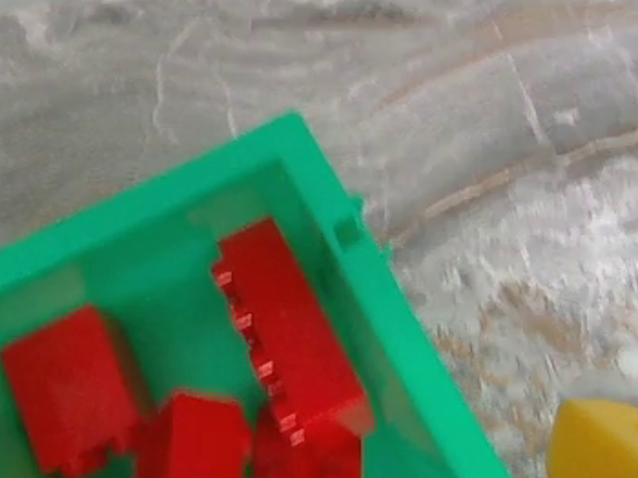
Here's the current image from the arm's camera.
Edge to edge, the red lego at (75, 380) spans 35 mm.
